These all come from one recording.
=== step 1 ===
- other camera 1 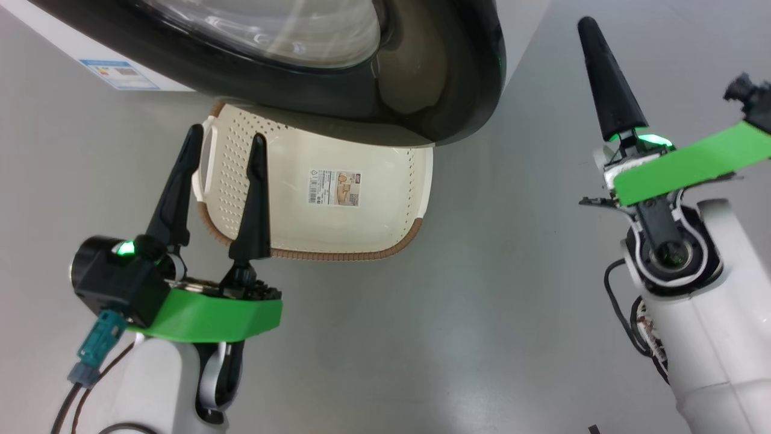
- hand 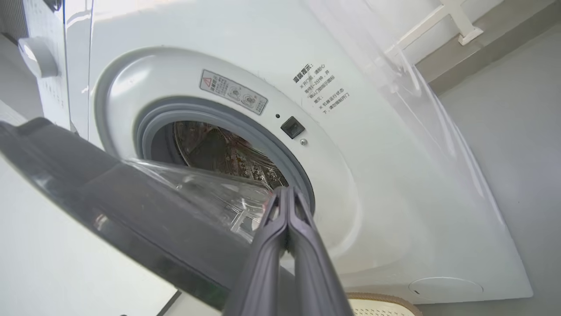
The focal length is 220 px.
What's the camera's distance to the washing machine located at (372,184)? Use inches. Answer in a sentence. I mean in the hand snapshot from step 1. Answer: I'd say 9.8 inches.
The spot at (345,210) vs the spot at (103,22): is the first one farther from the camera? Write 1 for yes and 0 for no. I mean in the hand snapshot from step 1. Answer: 1
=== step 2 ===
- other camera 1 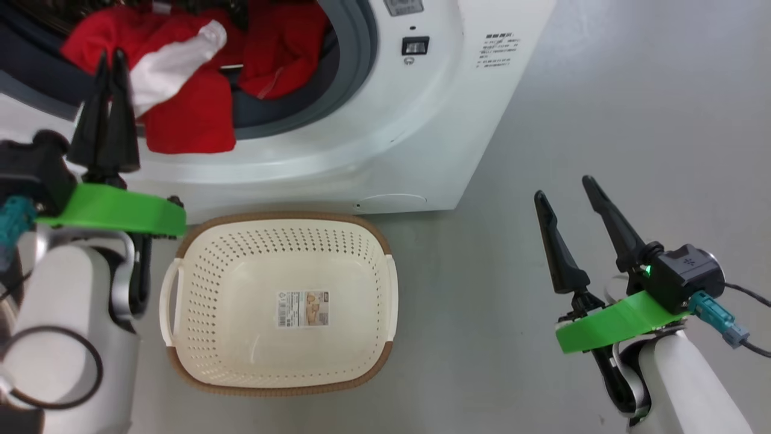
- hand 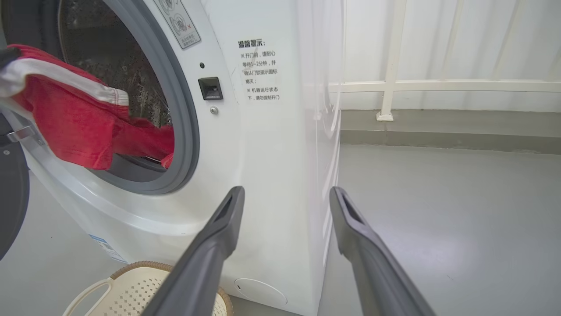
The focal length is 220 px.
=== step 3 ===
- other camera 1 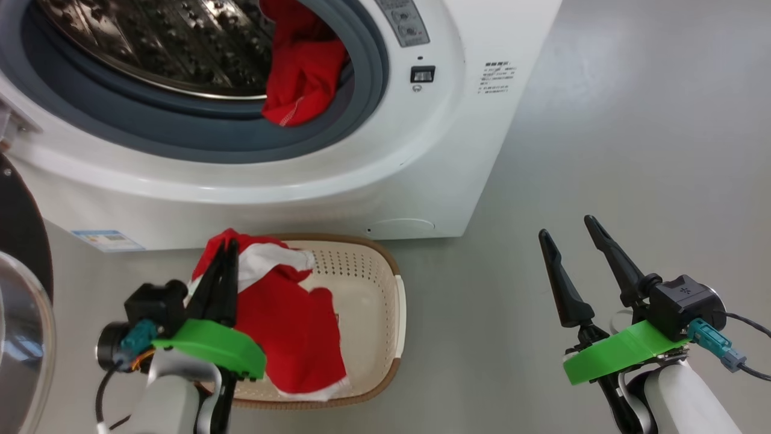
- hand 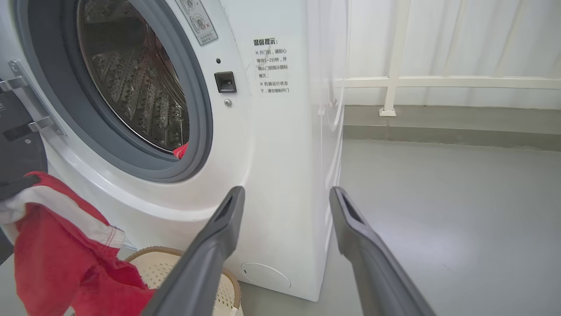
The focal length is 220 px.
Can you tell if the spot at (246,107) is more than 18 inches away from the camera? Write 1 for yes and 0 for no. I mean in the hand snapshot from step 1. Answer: 0
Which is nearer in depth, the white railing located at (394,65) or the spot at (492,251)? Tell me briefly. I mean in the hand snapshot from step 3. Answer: Closer: the spot at (492,251)
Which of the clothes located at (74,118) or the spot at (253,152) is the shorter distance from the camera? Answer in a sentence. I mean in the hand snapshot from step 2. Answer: It's the spot at (253,152).
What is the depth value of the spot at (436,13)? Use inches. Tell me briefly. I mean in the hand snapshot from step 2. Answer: Roughly 29.4 inches from the viewpoint.
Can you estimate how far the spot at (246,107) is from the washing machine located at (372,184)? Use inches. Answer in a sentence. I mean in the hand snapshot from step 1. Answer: It comes to 6.9 inches.
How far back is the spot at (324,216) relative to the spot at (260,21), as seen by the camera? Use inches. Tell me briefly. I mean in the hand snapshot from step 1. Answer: by 6.7 inches
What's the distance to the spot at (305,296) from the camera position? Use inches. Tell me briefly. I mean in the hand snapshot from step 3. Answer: Approximately 16.9 inches.
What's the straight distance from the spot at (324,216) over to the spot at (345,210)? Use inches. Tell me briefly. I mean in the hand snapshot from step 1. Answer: Around 1.6 inches, point to point.
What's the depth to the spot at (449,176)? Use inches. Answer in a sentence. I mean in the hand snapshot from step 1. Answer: The camera is 8.5 inches from the spot at (449,176).
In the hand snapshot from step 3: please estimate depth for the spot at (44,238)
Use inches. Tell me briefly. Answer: Around 7.8 inches.
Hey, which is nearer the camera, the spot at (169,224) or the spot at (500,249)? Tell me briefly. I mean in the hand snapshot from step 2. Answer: the spot at (169,224)
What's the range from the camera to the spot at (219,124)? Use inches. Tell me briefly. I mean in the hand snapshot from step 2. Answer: Maybe 9.2 inches.
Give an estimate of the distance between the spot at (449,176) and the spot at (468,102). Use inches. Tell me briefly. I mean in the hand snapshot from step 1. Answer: Estimated: 26.1 inches.
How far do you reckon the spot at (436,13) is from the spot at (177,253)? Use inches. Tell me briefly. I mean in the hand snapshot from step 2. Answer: approx 43.2 inches
